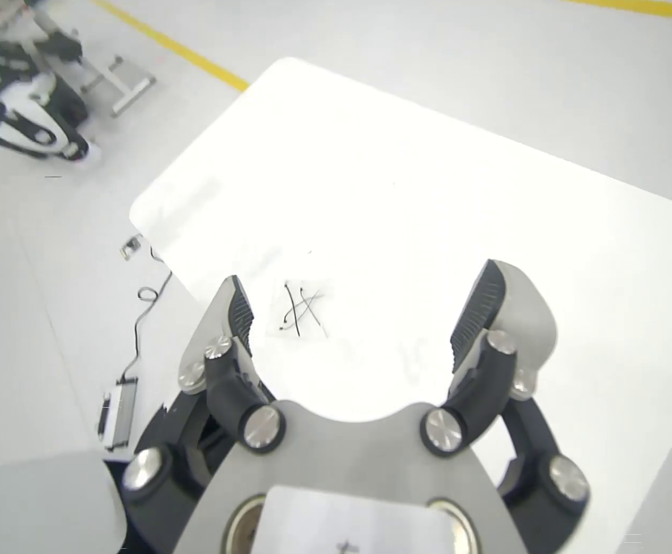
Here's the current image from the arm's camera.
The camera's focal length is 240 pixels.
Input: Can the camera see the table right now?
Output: yes
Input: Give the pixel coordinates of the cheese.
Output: not found
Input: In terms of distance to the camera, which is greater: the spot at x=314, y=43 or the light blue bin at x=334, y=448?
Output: can't see any light blue bin
